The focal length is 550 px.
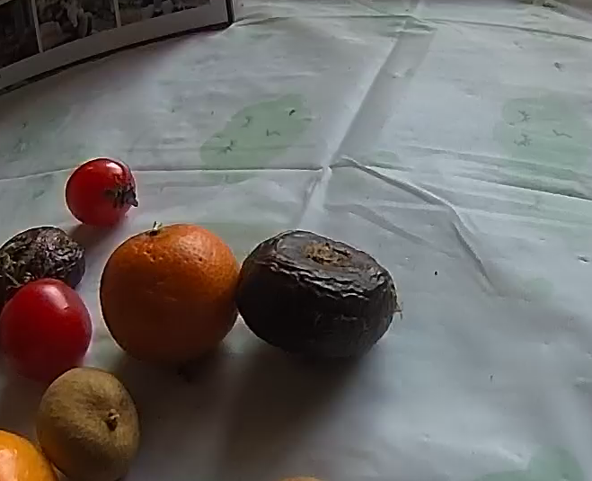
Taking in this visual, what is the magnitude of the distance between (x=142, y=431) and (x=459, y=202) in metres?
0.125

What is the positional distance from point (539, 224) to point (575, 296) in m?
0.035

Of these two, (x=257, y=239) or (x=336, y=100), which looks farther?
(x=336, y=100)

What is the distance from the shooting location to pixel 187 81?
30.7 cm

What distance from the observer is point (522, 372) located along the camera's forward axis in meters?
0.129

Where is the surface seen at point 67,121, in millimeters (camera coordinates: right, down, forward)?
(-133, -74, 300)

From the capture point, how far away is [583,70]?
270 millimetres

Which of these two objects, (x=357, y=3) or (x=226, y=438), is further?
(x=357, y=3)

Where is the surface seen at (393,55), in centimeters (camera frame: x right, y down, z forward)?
(5.0, -10.5, 29.4)

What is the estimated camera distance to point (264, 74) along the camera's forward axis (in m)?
0.296

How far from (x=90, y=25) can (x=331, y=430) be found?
1.215 ft

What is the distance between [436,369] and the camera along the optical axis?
13.4 cm

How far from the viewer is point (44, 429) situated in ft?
0.378

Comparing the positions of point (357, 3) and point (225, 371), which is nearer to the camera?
point (225, 371)

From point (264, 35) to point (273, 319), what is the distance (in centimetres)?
26.8

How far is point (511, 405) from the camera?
122mm

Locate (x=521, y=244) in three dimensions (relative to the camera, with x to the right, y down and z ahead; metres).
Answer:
(0.070, -0.001, 0.165)

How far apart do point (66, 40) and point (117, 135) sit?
0.575ft

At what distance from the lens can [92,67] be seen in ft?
1.213

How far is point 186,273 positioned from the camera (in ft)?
0.448

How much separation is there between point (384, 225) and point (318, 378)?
0.063m

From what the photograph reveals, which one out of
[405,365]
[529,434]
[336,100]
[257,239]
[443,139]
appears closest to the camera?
[529,434]

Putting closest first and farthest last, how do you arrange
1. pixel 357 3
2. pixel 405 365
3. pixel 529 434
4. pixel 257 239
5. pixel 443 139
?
pixel 529 434
pixel 405 365
pixel 257 239
pixel 443 139
pixel 357 3
